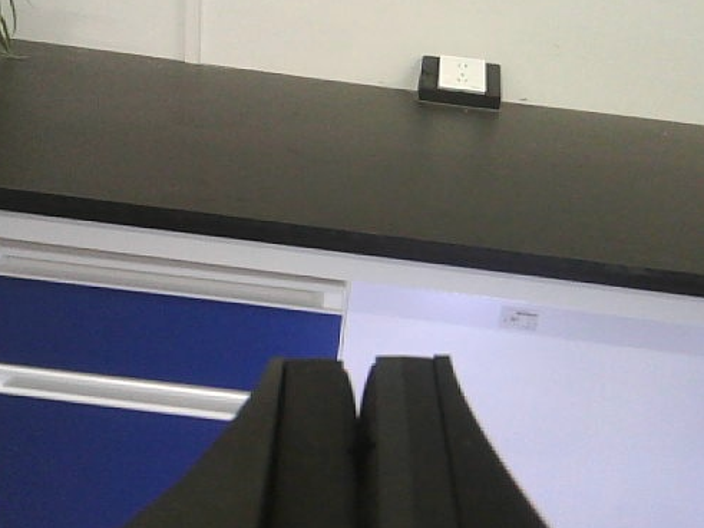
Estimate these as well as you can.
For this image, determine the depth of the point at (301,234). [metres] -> 0.678 m
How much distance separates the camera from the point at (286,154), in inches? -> 33.9 in
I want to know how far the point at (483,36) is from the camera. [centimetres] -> 128.6 cm
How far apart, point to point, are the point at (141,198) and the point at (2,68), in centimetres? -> 57.8 cm
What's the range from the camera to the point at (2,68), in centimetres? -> 109.1 cm
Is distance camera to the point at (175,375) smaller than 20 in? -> no
